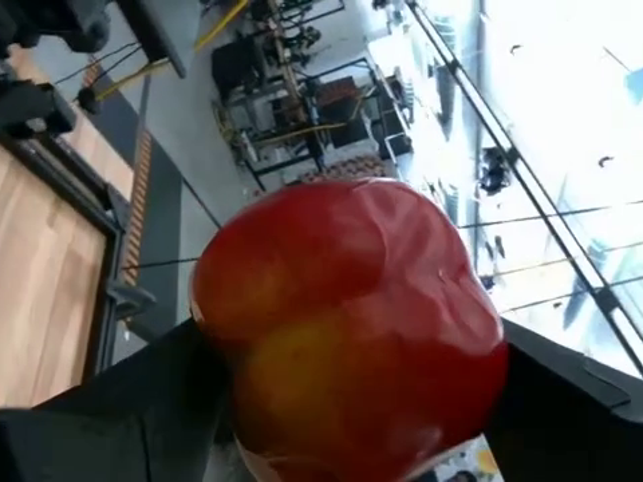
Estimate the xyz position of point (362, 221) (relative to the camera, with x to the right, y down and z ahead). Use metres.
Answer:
(0.007, -0.003, 0.079)

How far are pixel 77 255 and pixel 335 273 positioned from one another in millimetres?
609

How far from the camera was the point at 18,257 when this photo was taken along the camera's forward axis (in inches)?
18.89

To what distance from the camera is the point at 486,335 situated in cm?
7.8

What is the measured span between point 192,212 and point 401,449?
320.8 centimetres

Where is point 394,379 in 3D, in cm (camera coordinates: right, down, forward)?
(1.2, 2.3, 7.2)

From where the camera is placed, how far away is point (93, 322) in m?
0.57

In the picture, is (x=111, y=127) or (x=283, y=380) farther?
(x=111, y=127)

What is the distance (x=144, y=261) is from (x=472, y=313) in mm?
2413

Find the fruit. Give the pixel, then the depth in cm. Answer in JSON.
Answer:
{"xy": [269, 388], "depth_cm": 7.4}

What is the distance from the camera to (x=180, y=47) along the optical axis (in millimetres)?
835

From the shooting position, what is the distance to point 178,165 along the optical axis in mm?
3130

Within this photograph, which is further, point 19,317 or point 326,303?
point 19,317

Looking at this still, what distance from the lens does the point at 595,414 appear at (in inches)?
2.46

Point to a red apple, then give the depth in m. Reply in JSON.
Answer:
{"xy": [348, 322], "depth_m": 0.074}

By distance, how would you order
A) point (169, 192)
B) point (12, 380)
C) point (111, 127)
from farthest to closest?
point (169, 192)
point (111, 127)
point (12, 380)

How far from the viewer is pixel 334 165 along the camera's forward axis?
4861 mm

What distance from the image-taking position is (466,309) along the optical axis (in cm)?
7.8

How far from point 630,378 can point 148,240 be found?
2.52 metres
